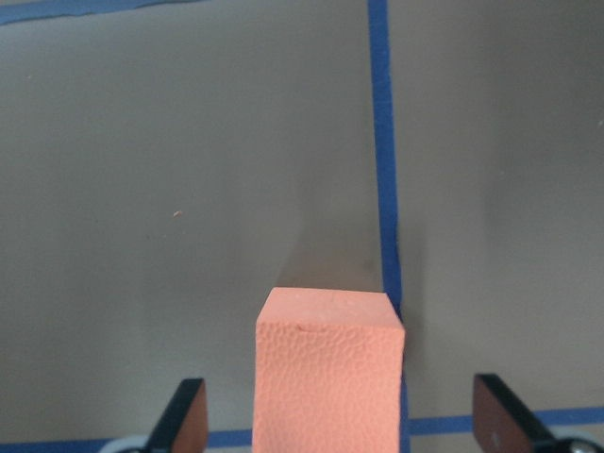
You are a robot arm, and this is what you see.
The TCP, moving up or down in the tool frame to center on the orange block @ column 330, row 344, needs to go 0.5 inches up.
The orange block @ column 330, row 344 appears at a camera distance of 6.6 inches.
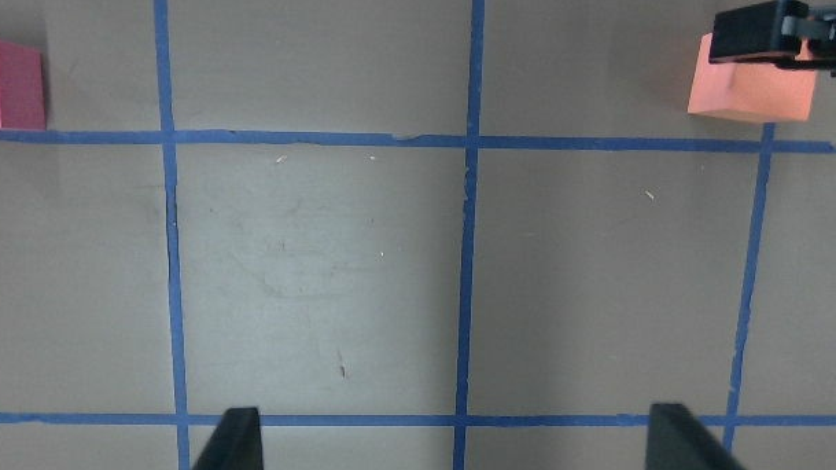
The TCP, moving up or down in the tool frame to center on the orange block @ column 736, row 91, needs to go 3.7 inches up.
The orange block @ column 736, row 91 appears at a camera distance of 17.6 inches.
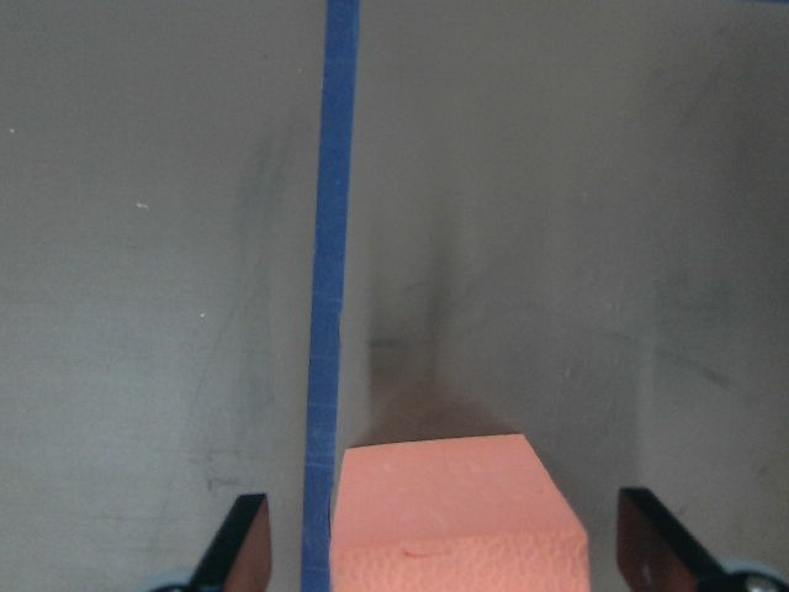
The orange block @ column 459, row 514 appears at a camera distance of 5.6 inches.
